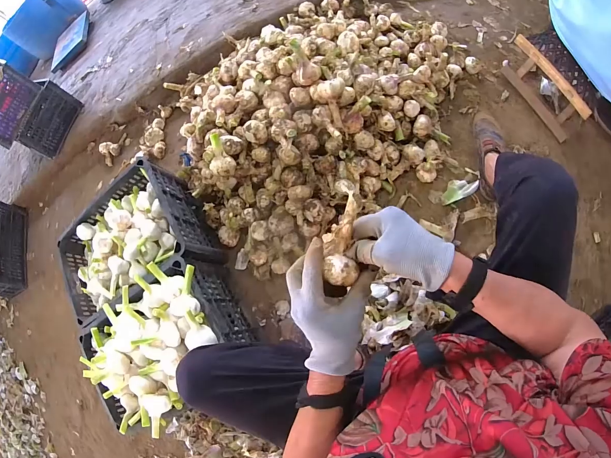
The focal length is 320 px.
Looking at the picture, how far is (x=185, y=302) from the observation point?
1.835ft

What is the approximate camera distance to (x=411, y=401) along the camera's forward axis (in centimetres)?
30.1

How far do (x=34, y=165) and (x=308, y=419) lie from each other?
1.451 meters

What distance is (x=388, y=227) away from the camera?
0.327 meters

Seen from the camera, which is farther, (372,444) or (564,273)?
(564,273)

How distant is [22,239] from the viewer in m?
0.989

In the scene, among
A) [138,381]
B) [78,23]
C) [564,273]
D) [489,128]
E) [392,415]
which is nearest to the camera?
[392,415]

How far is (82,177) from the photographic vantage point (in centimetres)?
103.9

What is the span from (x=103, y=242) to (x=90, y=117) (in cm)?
67.2

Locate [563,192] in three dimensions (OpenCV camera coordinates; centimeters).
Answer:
(33.6, -3.8, 31.0)

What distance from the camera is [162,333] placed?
1.878 ft

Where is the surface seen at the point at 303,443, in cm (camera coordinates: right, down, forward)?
(0.2, 27.0, 33.4)

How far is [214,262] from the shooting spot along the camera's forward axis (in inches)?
30.31

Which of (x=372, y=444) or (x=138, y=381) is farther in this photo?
(x=138, y=381)

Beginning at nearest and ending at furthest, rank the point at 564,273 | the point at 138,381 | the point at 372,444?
1. the point at 372,444
2. the point at 564,273
3. the point at 138,381

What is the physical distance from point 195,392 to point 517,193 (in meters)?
0.529

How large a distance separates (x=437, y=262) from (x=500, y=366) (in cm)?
14.8

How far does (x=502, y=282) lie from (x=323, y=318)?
200mm

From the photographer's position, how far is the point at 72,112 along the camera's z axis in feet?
3.222

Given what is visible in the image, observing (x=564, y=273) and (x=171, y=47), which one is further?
(x=171, y=47)

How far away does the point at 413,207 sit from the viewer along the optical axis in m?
0.749

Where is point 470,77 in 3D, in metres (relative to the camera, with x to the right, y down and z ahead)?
(0.487, -0.424, 0.754)

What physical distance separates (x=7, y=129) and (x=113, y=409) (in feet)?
3.360
